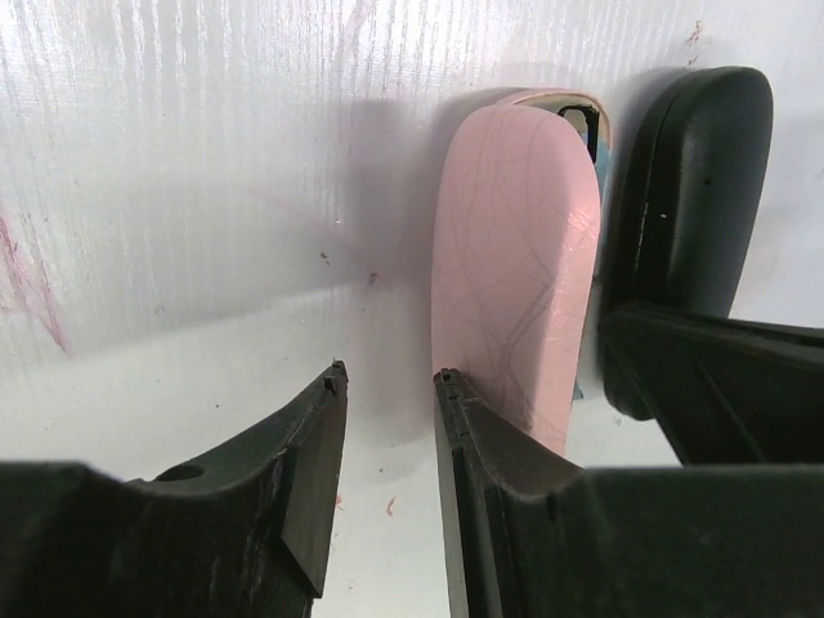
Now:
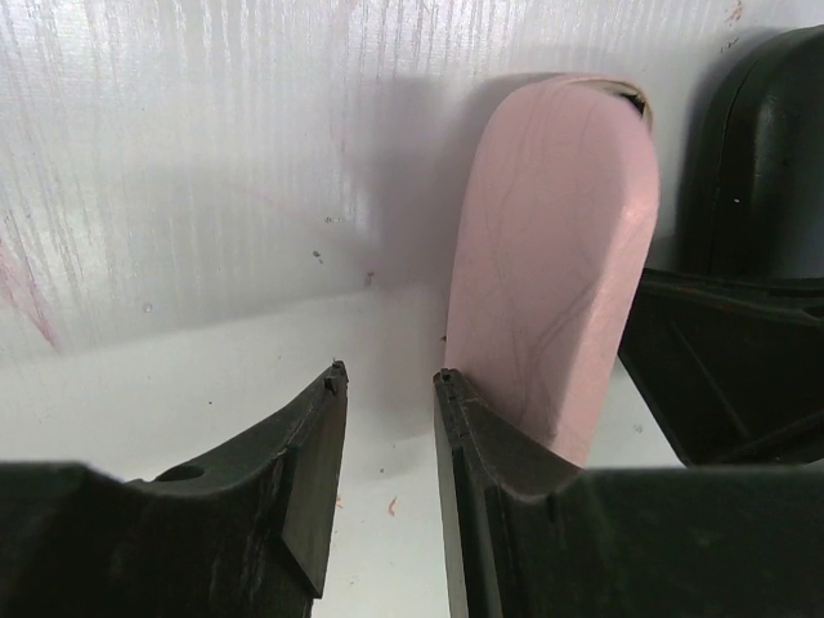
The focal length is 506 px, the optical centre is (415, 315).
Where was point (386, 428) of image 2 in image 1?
[386, 427]
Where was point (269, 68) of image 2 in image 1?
[284, 77]
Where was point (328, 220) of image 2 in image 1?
[336, 222]
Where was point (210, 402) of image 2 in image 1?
[217, 404]
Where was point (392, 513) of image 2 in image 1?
[390, 513]
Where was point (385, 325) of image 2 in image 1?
[386, 324]
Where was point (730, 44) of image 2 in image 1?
[691, 61]
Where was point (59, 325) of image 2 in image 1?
[71, 328]
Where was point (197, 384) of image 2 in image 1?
[205, 386]
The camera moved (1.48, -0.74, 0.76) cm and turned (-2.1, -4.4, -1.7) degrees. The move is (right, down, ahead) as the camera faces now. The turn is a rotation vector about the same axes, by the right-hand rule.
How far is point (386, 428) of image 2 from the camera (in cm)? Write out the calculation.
Same point in image 1: (386, 427)
Lens distortion: small
With the camera's turn undone = (386, 427) rotated by (2.1, 4.4, 1.7) degrees = (422, 407)
Parallax in x = 422 - 386 = 36 px
Pixels from centre = 422 - 415 = 7 px
Depth = (focal length * move right - pixels from centre * move ahead) / parallax = (506 * 1.48 - 7 * 0.76) / 36 = (748.88 - 5.32) / 36 = 743.56 / 36 = 20.7 cm
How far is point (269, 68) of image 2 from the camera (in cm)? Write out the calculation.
Same point in image 1: (284, 77)
Lens distortion: small
With the camera's turn undone = (284, 77) rotated by (2.1, 4.4, 1.7) degrees = (330, 55)
Parallax in x = 330 - 269 = 61 px
Pixels from centre = 330 - 415 = -85 px
Depth = (focal length * move right - pixels from centre * move ahead) / parallax = (506 * 1.48 - (-85) * 0.76) / 61 = (748.88 - (-64.6)) / 61 = 813.48 / 61 = 13.3 cm
